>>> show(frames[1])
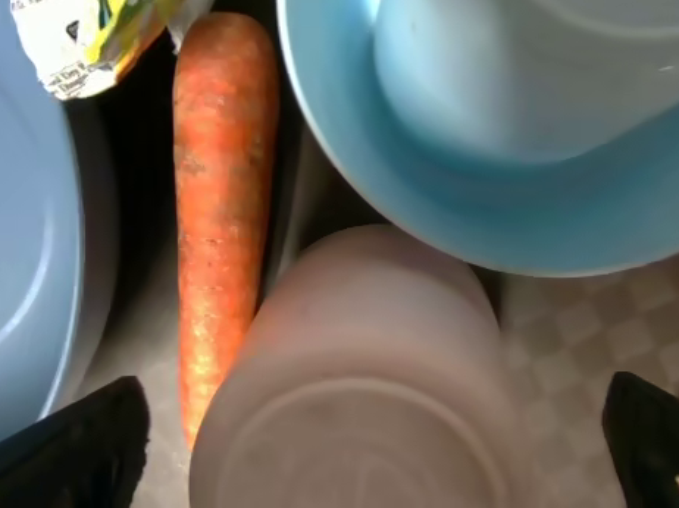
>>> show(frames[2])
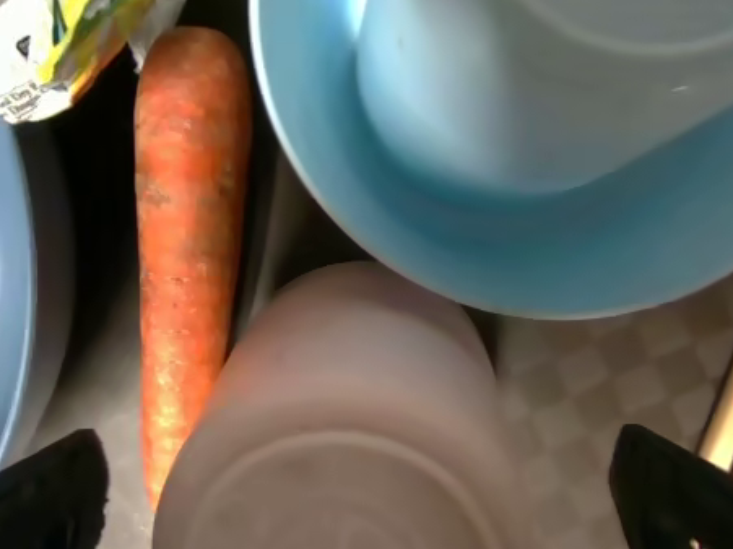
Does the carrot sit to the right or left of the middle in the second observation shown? Left.
